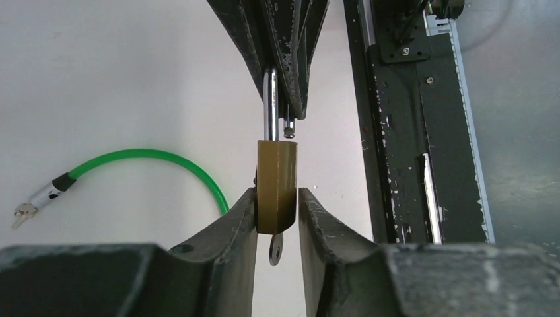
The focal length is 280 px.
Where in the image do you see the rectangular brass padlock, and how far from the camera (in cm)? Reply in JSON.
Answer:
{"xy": [276, 191], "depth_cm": 12.0}

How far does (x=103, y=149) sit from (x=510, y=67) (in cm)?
59.8

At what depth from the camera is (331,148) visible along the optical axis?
1.311 feet

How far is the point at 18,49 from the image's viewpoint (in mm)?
431

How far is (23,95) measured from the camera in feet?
1.38

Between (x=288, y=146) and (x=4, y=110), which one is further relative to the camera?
(x=4, y=110)

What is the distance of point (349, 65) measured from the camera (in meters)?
0.41

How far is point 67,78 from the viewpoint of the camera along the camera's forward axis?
423 mm

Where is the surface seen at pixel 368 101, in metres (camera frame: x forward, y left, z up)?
(0.412, -0.127, 0.084)

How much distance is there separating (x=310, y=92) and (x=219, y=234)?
35.2cm

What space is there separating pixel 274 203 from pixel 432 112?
0.36 meters

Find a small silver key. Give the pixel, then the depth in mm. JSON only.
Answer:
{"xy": [275, 250], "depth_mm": 136}

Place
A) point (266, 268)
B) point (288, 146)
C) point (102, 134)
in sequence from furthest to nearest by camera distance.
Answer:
1. point (102, 134)
2. point (266, 268)
3. point (288, 146)

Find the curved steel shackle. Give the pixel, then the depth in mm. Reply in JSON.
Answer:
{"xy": [269, 105], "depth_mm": 125}

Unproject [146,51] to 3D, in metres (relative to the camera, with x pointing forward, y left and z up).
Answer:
(0.424, 0.203, 0.162)

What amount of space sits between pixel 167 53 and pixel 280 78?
14.22 inches

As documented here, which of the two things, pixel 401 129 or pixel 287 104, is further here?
pixel 401 129

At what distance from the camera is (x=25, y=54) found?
0.43m

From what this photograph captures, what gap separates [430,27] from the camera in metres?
0.41

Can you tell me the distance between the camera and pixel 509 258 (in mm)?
33
